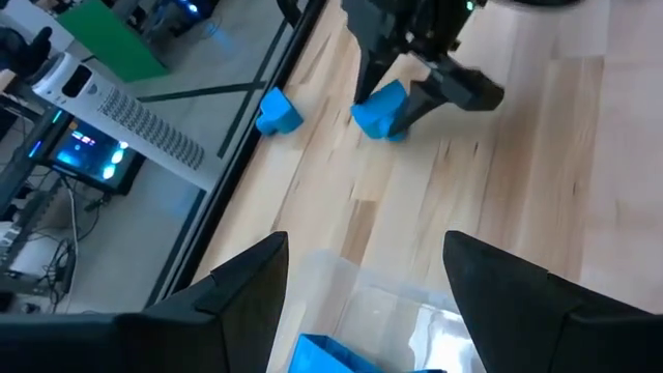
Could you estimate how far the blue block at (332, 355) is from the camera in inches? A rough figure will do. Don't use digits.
Ten inches
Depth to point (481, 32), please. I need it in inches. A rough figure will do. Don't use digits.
Fifteen inches
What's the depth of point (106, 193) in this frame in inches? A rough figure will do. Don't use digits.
Ninety-six inches
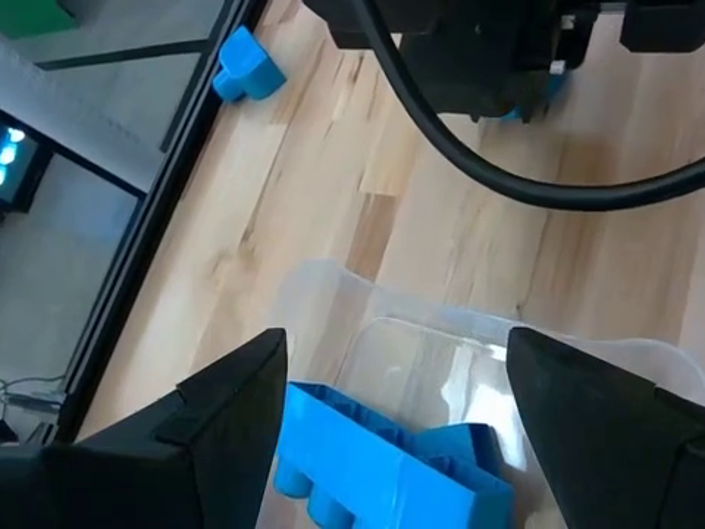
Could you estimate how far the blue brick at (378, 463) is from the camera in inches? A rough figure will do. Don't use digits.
Eight inches
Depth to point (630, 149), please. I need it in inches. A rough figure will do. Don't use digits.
Eleven inches
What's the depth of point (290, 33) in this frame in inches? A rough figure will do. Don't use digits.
Eighteen inches
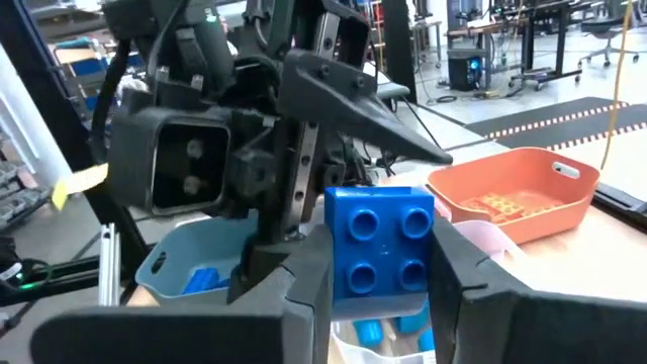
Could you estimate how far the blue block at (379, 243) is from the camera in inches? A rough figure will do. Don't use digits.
Four inches
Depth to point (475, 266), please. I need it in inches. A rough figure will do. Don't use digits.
Three inches
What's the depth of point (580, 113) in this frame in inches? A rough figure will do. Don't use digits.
One hundred twenty inches
